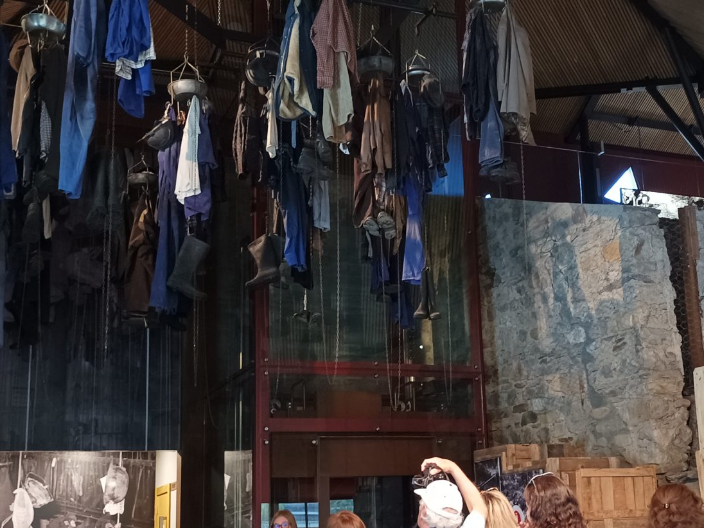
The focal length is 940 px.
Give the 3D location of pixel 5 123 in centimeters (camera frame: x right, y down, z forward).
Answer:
(-238, -96, 673)

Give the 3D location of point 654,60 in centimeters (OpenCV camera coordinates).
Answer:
(411, -275, 1266)

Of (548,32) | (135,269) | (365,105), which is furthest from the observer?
(548,32)

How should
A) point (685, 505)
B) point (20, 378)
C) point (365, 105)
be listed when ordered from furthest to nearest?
point (20, 378), point (365, 105), point (685, 505)

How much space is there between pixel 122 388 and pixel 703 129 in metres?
7.90

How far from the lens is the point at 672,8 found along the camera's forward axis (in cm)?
1121

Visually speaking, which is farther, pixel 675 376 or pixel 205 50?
pixel 205 50

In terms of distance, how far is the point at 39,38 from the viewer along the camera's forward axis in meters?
6.95

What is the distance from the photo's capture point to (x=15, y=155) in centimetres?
693

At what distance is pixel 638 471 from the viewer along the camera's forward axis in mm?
7189

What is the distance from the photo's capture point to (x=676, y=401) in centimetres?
781

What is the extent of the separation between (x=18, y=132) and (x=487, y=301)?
4938 millimetres

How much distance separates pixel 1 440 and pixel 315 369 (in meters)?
3.92

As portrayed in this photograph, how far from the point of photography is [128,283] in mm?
8650

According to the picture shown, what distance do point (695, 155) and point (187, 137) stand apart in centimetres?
879

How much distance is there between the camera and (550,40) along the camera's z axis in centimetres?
1310

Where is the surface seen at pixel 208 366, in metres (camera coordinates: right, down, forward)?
(-1.61, 1.16, 10.73)

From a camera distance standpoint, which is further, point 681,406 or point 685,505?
point 681,406

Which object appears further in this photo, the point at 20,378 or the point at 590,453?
the point at 20,378

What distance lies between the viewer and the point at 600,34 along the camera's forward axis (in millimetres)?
12612

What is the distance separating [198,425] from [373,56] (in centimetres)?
536

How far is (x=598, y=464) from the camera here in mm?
7497

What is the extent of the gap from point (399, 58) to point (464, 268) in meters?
2.53
